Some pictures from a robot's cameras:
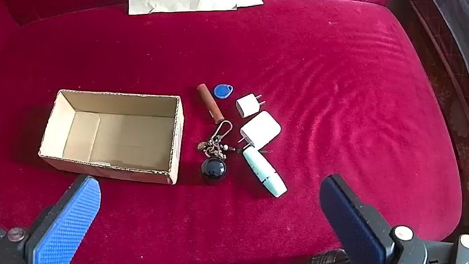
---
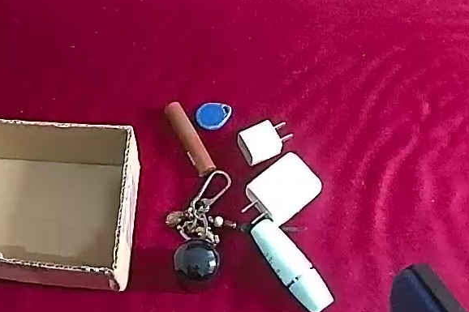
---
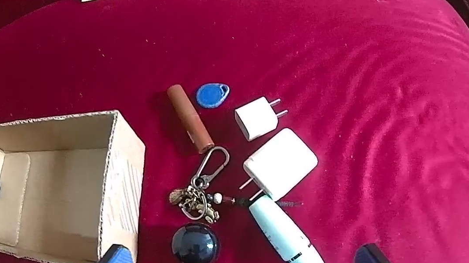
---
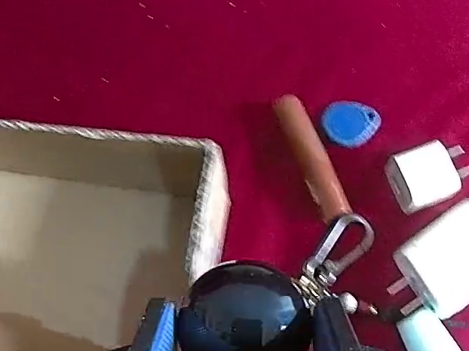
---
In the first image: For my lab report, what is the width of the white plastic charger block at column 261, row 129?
approx. 5.6 cm
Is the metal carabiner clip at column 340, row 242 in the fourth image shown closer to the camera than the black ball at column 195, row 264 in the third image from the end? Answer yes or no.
yes
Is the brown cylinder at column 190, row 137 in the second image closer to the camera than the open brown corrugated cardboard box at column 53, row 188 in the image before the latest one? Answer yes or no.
no
